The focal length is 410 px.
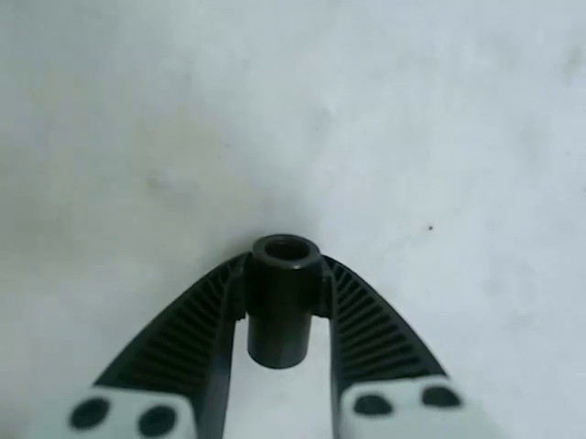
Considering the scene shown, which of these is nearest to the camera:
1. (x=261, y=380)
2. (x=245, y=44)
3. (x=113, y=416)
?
(x=113, y=416)

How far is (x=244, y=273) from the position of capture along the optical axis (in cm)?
12.1

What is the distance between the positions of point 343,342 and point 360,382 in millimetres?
12

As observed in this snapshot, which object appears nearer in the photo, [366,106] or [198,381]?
[198,381]

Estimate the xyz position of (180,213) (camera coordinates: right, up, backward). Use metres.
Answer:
(-0.037, 0.002, -0.128)

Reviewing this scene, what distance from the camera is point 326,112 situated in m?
0.123

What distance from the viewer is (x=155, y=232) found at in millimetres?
129

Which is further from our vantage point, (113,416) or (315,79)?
(315,79)

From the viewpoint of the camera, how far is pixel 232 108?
0.121 meters

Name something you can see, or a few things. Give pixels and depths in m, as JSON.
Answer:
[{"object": "held sleeve", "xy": [282, 312], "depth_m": 0.119}]

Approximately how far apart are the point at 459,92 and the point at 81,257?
0.126 meters

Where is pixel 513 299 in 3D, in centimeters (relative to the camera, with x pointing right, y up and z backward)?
(7.5, -2.8, -14.6)

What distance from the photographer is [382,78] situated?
12.2cm

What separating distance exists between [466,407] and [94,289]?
0.112 metres

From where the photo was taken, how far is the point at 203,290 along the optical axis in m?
0.111

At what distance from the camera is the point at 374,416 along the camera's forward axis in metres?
0.071

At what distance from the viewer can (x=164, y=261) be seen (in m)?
0.131

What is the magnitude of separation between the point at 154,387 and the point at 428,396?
2.01 inches
